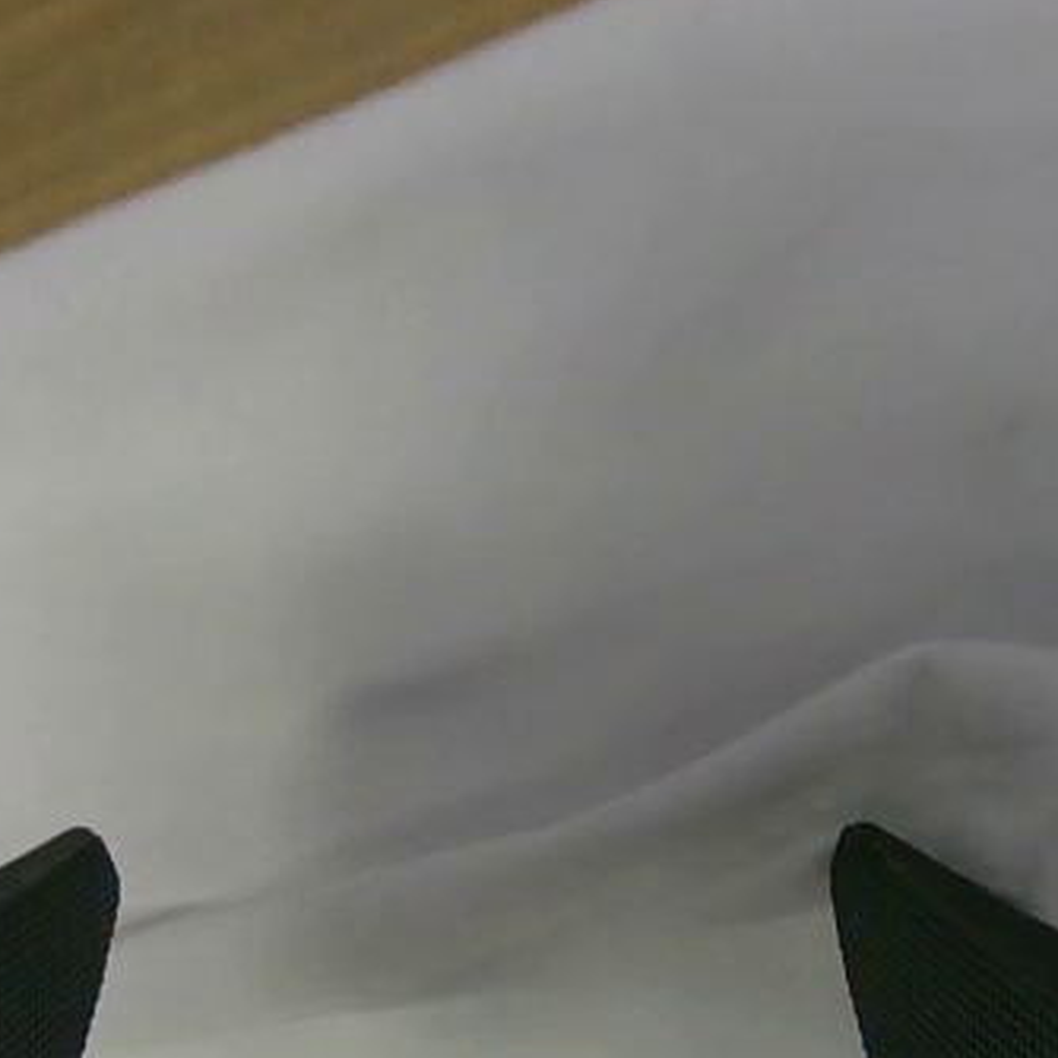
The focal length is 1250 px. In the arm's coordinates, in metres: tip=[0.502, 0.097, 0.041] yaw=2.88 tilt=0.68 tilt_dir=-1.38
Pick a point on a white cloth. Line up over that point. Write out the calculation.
White cloth: at (806, 397)
Going straight down, the gripper lands at: (522, 795)
Gap right in the picture ≈ 0.036 m
Gap up in the picture ≈ 0.053 m
Picture right, in the arm's axes = (cos(yaw), sin(yaw)) = (cos(2.88), sin(2.88)) = (-0.966, 0.259)
Picture up, in the arm's axes = (-sin(yaw), cos(yaw)) = (-0.259, -0.966)
Move = gap right · picture right + gap up · picture up = 0.036 · (-0.966, 0.259) + 0.053 · (-0.259, -0.966) = (-0.049, -0.042) m
New position = tip + move = (0.502, 0.097) + (-0.049, -0.042) = (0.453, 0.055) m
Length of the move = √((-0.049)² + (-0.042)²) = 0.065 m
Lined up before moving (within 0.02 m)? 0.065 ≥ 0.02, so no
